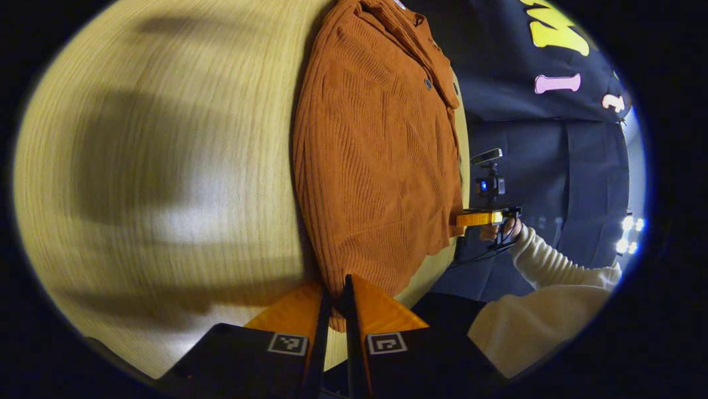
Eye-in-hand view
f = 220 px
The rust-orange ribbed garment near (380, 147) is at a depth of 7.2 inches.
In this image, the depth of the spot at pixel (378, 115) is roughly 7.1 inches.
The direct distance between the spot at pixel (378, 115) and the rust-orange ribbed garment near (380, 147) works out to 1.4 inches.
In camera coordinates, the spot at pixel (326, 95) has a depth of 4.9 inches.
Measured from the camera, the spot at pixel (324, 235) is 4.9 inches away.
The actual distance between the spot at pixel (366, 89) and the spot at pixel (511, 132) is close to 44.1 inches.
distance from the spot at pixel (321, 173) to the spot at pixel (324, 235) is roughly 1.6 inches
